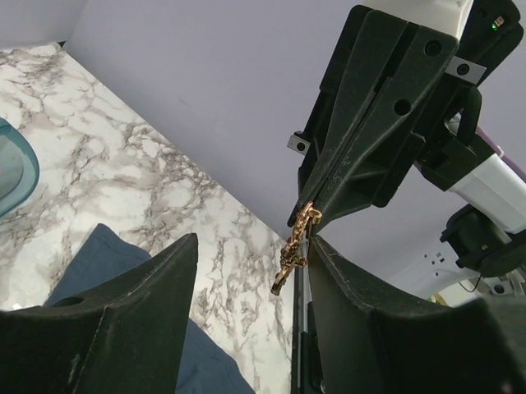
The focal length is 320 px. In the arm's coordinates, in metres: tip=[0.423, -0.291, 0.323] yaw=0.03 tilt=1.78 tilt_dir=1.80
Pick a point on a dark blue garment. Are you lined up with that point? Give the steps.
Dark blue garment: at (207, 369)
Spot straight below the gripper: (251, 241)
Offset right in the image ≈ 0.171 m (measured in the arm's xy plane; from this camera angle, the point appears left of the landing spot)
Offset up in the image ≈ 0.122 m (measured in the arm's xy plane; from this camera angle, the point appears below the landing spot)
Image right, in the arm's axes = (cos(yaw), sin(yaw)) = (cos(0.03), sin(0.03)) = (1.000, 0.030)
Image up, in the arm's axes = (-sin(yaw), cos(yaw)) = (-0.030, 1.000)
Move = offset right * image right + offset up * image up = 0.171 * (1.000, 0.030) + 0.122 * (-0.030, 1.000) = (0.167, 0.127) m
Target = tip + move = (0.423, -0.291) + (0.167, 0.127) = (0.590, -0.164) m
Length of the move = sqrt(0.167^2 + 0.127^2) = 0.210 m
Lined up (within 0.02 m)? 0.210 >= 0.02, so no
